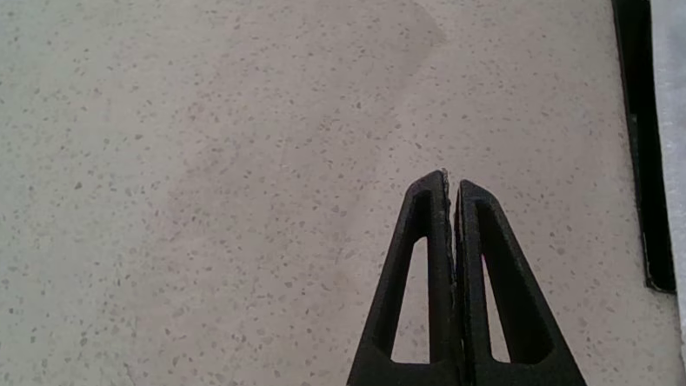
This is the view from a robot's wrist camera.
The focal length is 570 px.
Question: What's the depth of the point at x=263, y=121 in this frame?
Answer: 32.6 centimetres.

Question: Does the gap between the lens and the point at x=594, y=334 exceed 10 centimetres? Return a boolean.
Answer: True

Question: How far into the scene is the point at x=50, y=202, counting from the camera?
Answer: 30.4 centimetres.

Question: What's the z-distance of the point at x=103, y=366 from the camera?
Answer: 26.3 centimetres.

Question: i need the depth for the point at x=619, y=119
Answer: 32.0 centimetres.

Question: What's the depth of the point at x=183, y=167 in this frame?
Answer: 31.2 centimetres.

Question: If I'm looking through this camera, how far away is the point at x=323, y=143?
Answer: 31.8 centimetres.

Question: What's the 3D distance the point at x=50, y=202 to the point at x=594, y=334?
Answer: 28.3 centimetres.

